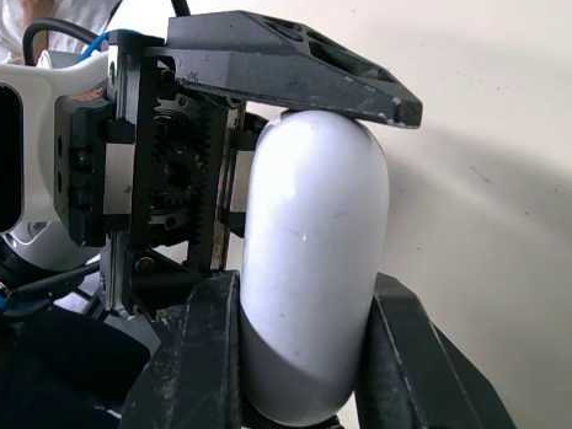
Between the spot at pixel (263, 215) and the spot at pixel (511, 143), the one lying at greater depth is the spot at pixel (511, 143).
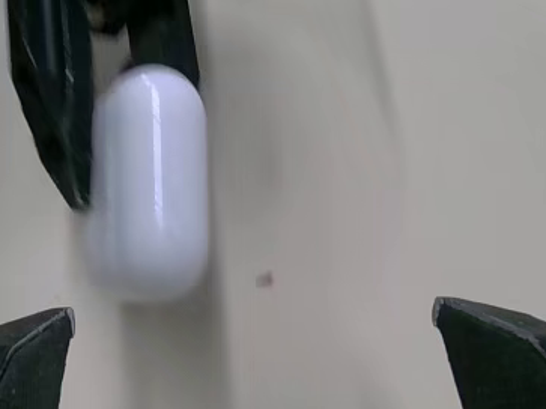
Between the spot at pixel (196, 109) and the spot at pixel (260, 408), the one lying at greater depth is the spot at pixel (260, 408).
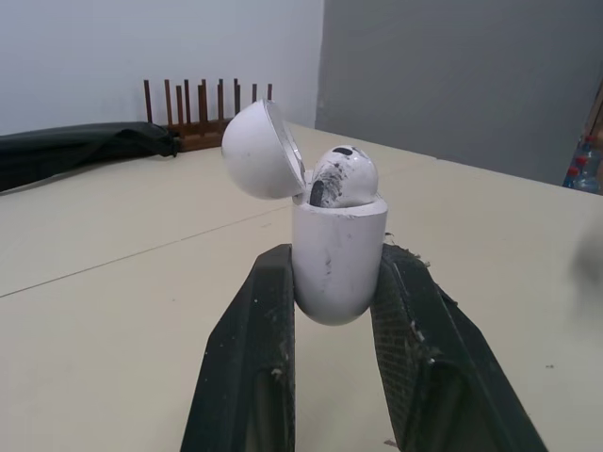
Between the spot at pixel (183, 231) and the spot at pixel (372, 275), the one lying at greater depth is the spot at pixel (183, 231).
